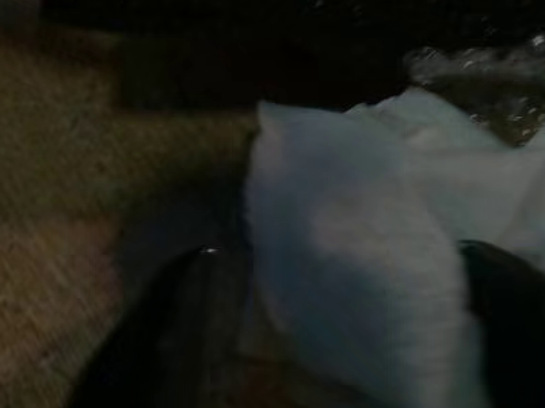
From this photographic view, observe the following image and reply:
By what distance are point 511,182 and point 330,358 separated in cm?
5.2

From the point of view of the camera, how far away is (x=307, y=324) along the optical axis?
0.312ft

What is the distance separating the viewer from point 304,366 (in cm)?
9.9

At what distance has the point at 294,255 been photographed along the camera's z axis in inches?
3.79

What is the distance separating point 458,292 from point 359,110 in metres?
0.043

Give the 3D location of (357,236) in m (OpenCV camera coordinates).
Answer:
(0.014, 0.005, 0.090)

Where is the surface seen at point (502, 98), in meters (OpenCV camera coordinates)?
(0.054, -0.025, 0.125)

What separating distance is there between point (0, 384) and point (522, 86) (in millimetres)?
128

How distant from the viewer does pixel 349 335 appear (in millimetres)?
89

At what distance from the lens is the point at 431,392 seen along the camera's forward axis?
84 millimetres

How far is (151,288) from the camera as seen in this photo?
92mm

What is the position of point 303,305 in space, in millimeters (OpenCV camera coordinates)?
(5, 17, 95)

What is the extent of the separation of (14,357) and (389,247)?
0.254ft

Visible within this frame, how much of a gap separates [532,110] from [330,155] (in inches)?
2.30

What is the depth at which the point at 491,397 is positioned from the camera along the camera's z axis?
8.7 cm

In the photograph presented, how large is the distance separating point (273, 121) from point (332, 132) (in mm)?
12

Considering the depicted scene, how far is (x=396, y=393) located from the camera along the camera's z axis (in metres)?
0.085

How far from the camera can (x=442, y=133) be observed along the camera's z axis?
4.42 inches
